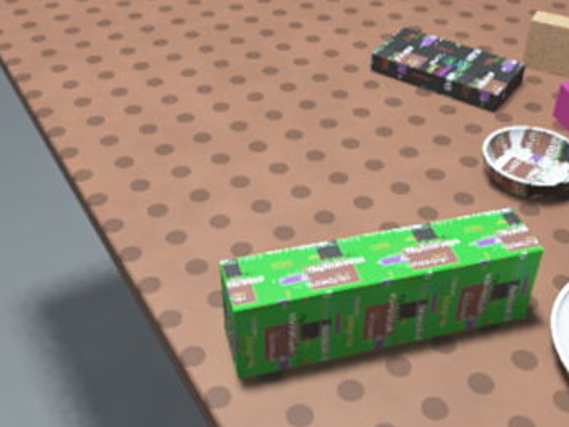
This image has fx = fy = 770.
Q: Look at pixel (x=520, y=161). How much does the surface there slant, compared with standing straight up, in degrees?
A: around 89°
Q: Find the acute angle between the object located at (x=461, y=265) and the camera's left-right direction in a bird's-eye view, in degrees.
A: around 15°
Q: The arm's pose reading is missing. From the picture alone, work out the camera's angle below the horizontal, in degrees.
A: around 40°
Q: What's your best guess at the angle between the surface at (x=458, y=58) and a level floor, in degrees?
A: around 0°
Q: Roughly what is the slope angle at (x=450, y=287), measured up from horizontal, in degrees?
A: around 90°
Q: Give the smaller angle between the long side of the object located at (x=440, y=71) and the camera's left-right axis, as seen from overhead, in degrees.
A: around 35°
